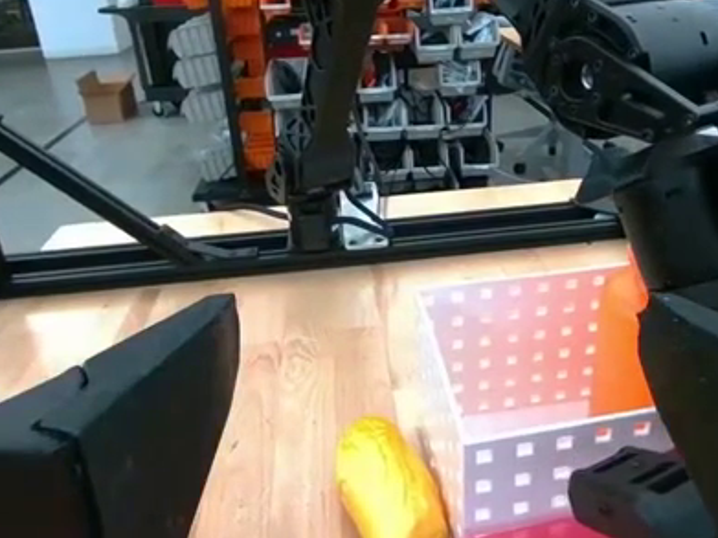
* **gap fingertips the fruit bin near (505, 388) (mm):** 369
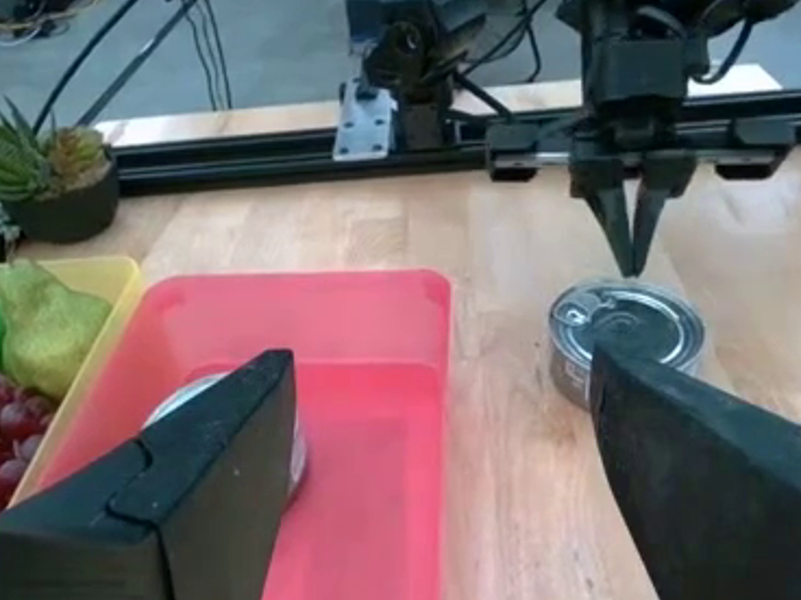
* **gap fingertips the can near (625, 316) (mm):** 323
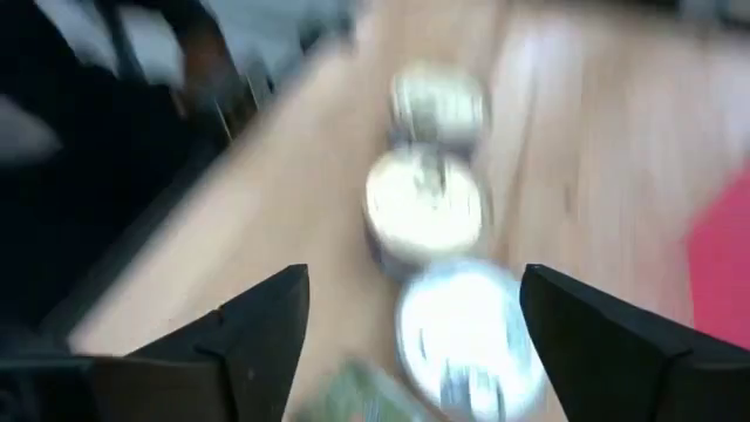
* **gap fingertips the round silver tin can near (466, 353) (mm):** 107
